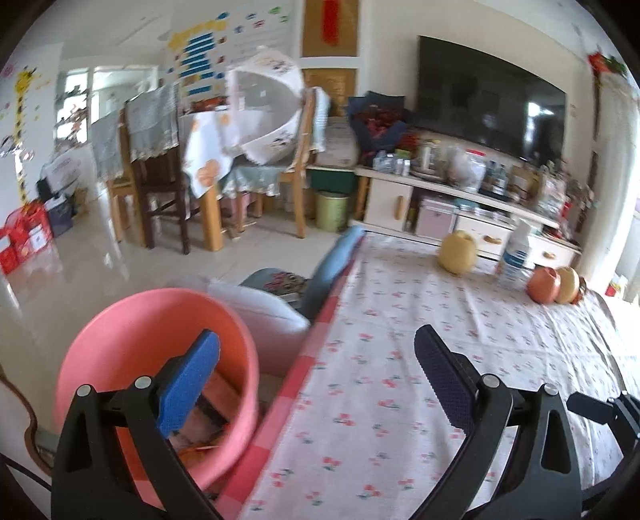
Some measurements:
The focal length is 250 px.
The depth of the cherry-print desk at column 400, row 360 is 24.5 centimetres.
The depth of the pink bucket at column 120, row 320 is 20.8 centimetres.
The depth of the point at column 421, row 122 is 127.9 centimetres.
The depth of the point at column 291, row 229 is 160.3 centimetres.
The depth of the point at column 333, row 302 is 32.8 centimetres.
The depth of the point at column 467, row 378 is 6.4 centimetres.
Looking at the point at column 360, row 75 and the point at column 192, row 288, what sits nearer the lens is the point at column 192, row 288.
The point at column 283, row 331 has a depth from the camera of 28.7 centimetres.
